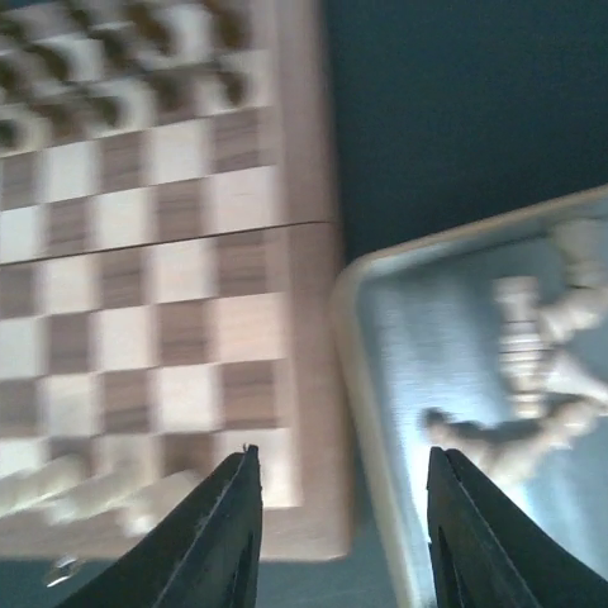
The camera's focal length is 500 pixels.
1. If I wanted my jaws lined up with the pale pawn at x=582, y=309, how far would I slide sideways?
Right: 3.8 inches
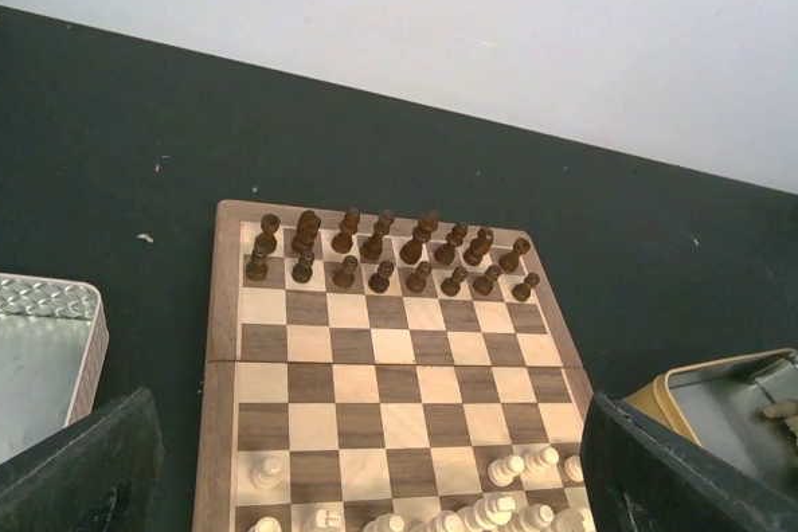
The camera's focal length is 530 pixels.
2. If I wanted my jaws lined up with the board at x=387, y=396, how far would I slide sideways?
Right: 0.3 inches
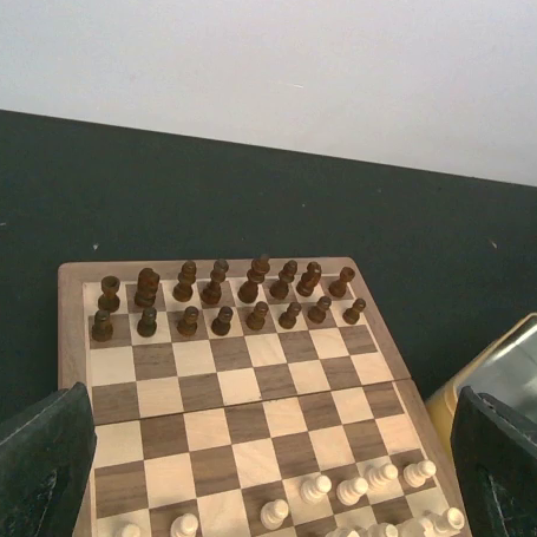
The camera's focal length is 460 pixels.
3. If I wanted my jaws lined up with the pale pawn at x=313, y=490, how far would I slide sideways?
Right: 1.0 inches
